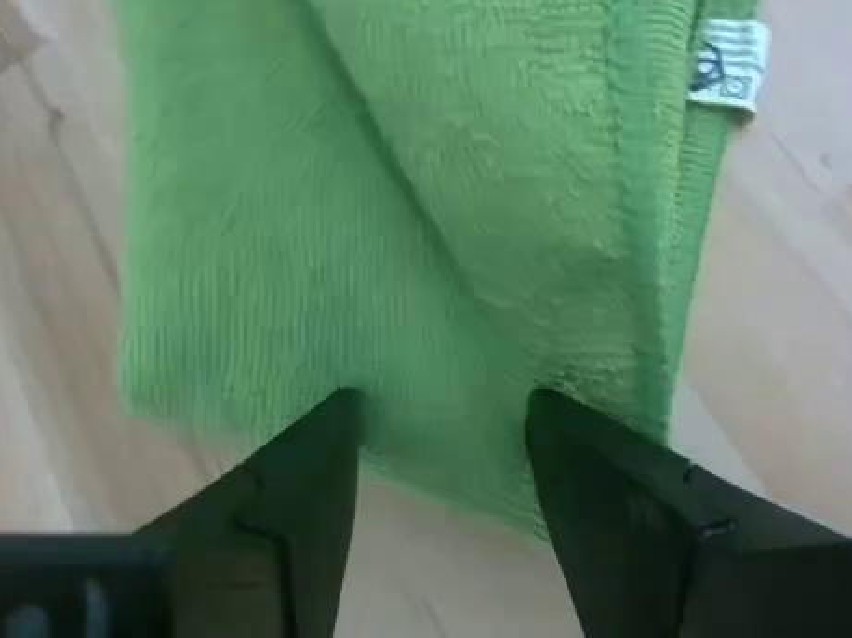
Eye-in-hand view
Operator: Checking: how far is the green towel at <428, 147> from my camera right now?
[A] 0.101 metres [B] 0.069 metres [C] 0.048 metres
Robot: A
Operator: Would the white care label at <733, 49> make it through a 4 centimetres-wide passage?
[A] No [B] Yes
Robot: B
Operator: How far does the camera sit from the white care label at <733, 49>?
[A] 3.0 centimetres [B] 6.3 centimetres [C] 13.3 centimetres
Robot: C
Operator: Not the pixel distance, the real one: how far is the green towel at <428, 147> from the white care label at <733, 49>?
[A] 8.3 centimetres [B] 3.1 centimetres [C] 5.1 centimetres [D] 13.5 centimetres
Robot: A
